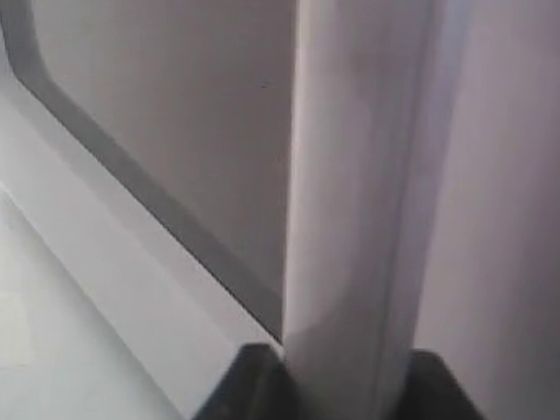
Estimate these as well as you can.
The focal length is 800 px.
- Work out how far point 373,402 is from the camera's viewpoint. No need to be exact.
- Close to 10 cm.
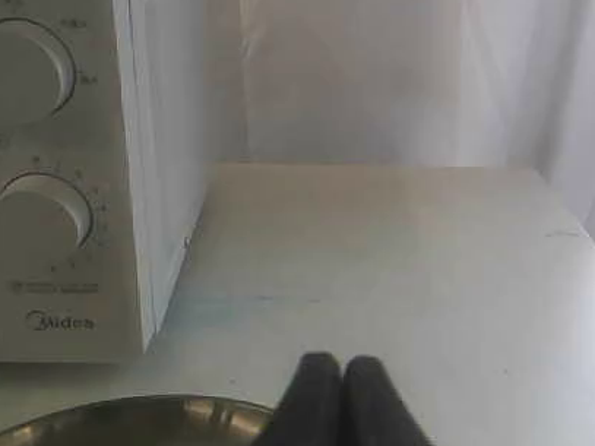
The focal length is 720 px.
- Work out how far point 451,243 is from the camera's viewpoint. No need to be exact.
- Close to 63 cm.
